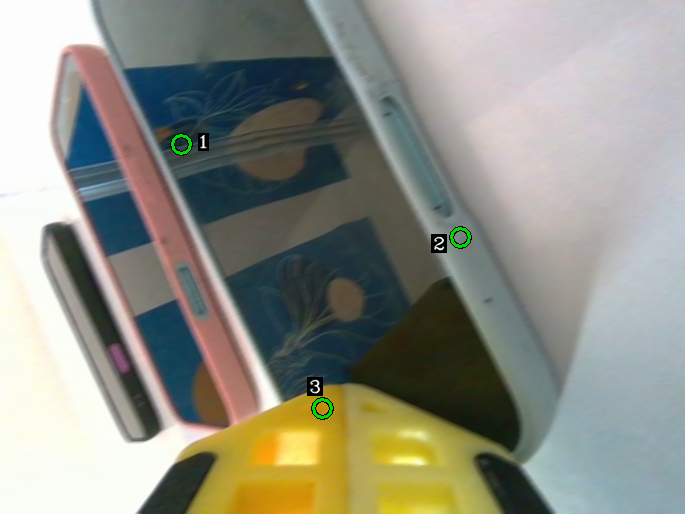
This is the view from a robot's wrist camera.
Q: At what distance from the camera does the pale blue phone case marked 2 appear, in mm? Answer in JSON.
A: {"value_mm": 71}
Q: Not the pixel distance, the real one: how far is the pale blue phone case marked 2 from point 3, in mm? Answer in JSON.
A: {"value_mm": 41}
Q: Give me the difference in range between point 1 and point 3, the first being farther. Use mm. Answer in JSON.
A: {"value_mm": 33}
